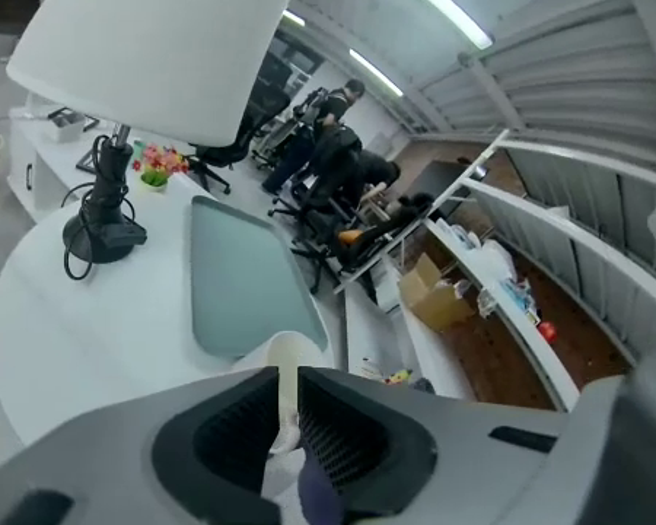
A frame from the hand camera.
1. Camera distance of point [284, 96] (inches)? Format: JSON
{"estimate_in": 47.9}
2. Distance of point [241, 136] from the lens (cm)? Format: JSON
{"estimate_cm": 132.5}
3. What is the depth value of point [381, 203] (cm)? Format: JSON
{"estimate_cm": 312.8}
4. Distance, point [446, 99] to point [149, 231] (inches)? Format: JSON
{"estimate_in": 178.6}
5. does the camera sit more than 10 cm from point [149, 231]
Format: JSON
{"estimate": true}
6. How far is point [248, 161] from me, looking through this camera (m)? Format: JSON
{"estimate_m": 2.843}
